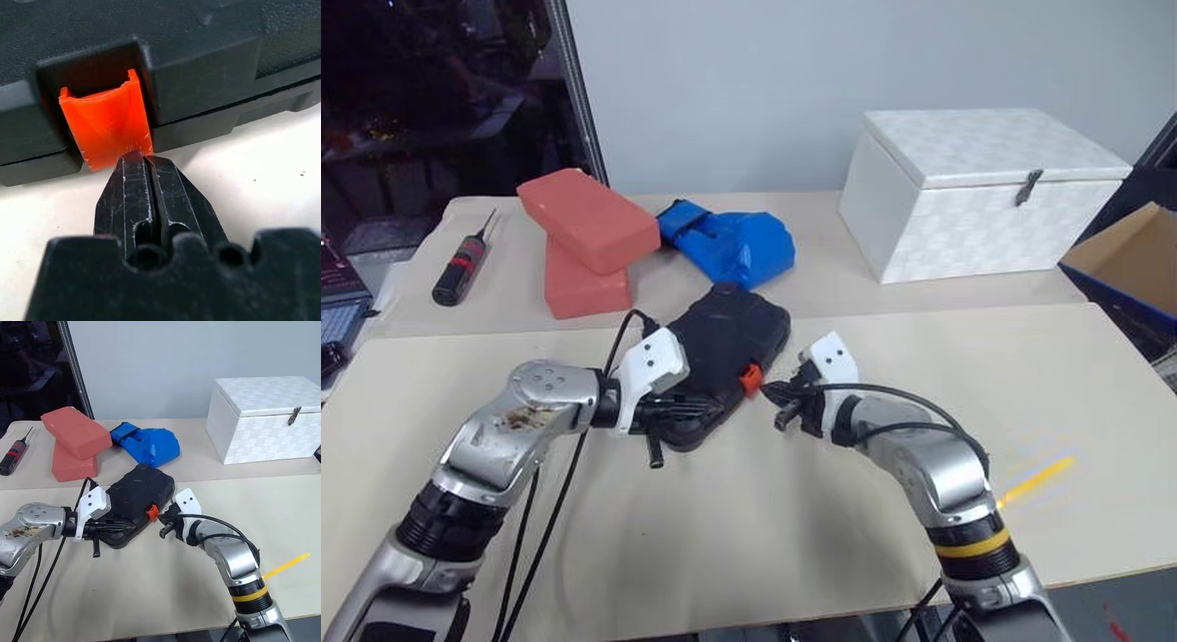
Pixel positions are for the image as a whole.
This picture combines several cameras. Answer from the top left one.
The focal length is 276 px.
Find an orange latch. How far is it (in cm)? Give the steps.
Location: (108, 126)
Opposite edges: (71, 131), (146, 111)
Apparent span = √((146 − 71)² + (131 − 111)²) = 78 px
Real span ≈ 2.4 cm
Distance from the camera = focal length × real span / apparent span = 276 × 2.4 / 78 = 8.5 cm
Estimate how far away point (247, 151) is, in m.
0.114
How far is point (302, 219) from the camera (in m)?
0.099
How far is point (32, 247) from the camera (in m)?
0.112
